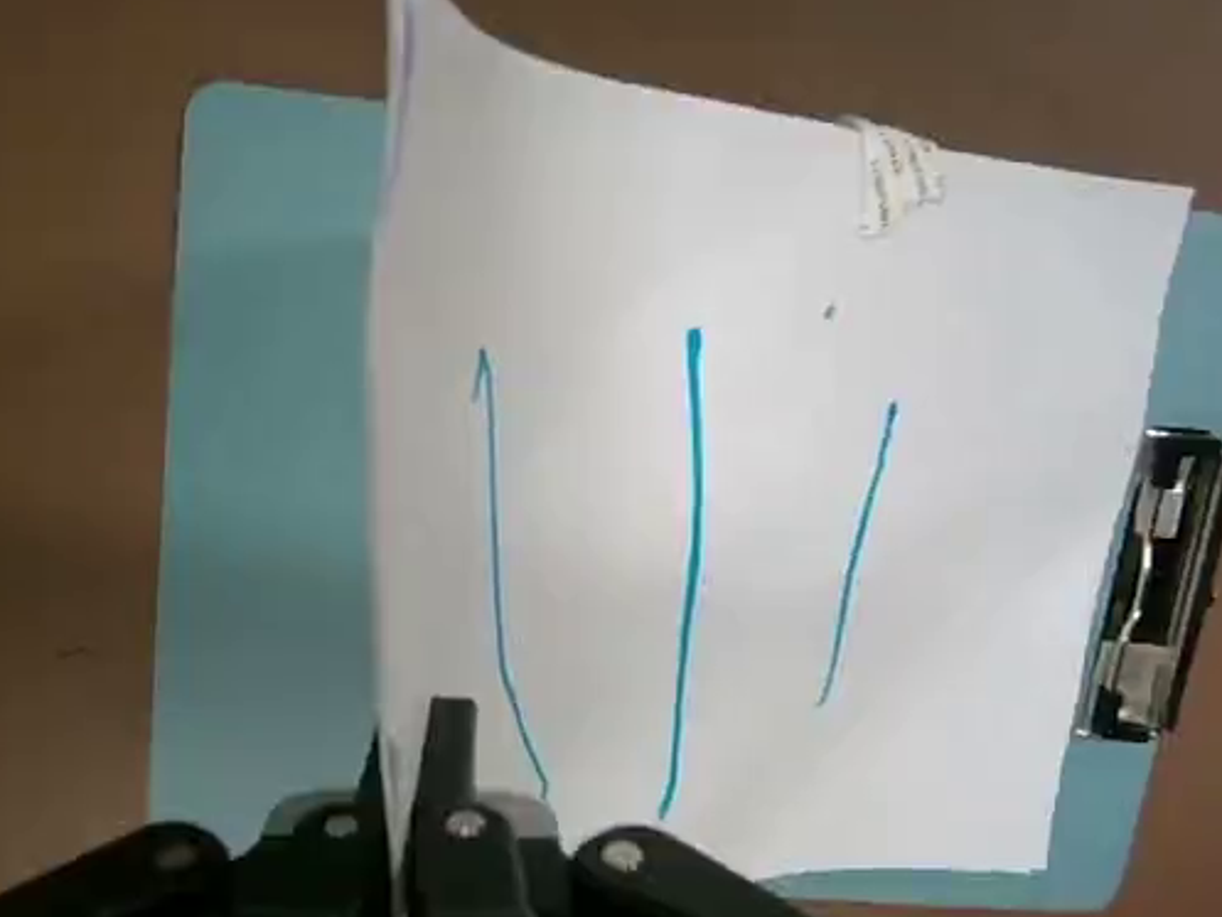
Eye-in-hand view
(1) Before I go further, how long is the clip at (1159,586) (millimetres)? Number only.
Solution: 99
(2) the depth at the clip at (1159,586) (millimetres)? Number only.
Solution: 287
